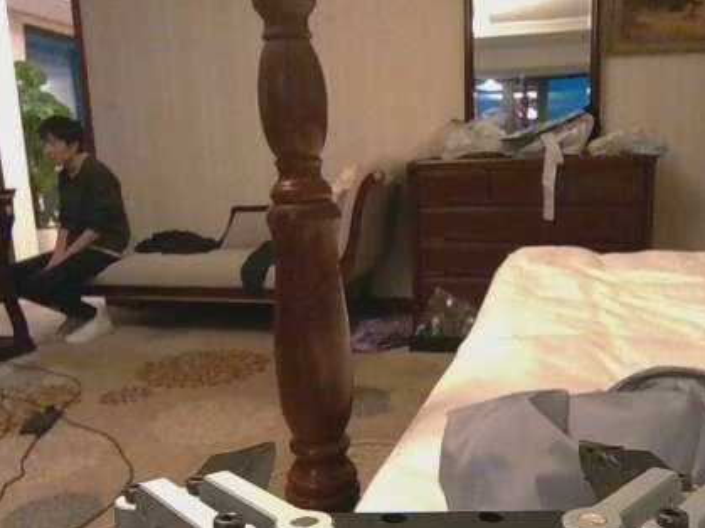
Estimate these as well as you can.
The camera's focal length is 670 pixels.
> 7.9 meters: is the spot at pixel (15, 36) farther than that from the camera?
No.
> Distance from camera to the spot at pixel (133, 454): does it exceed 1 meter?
Yes.
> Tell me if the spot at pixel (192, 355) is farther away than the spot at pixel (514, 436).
Yes.
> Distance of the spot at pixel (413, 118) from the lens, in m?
Approx. 3.82 meters.
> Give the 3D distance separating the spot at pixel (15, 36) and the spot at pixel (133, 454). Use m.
Approx. 3.93 meters.
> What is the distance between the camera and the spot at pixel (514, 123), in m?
Approx. 3.62 meters.
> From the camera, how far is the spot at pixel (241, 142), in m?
Approx. 4.16 meters.
